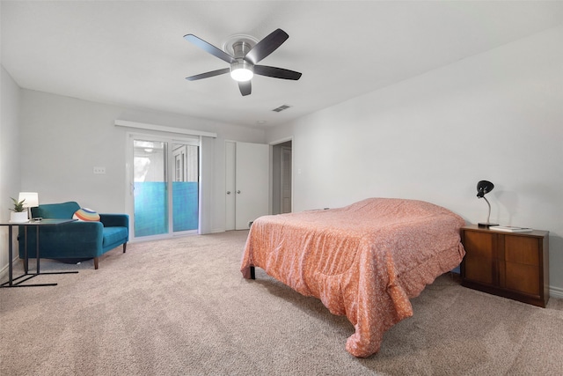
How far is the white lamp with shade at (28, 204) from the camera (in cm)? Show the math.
Endpoints: (29, 191), (29, 219)
Physical size ≈ 29.4 cm
Size in the image = 219 - 191 = 28 px
Focal length ≈ 240 px
Distance from the camera = focal length × physical size / size in the image = 240 × 29.4 / 28 = 252.0 cm
